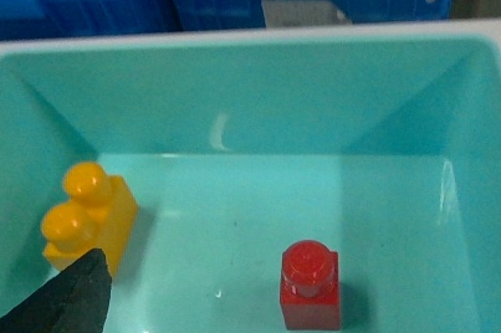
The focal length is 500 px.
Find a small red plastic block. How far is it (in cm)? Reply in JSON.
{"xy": [311, 270], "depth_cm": 24.2}
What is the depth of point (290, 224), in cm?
32.4
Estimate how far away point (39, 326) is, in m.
0.08
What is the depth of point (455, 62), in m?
0.28
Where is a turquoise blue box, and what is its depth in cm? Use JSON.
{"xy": [379, 148], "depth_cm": 34.4}
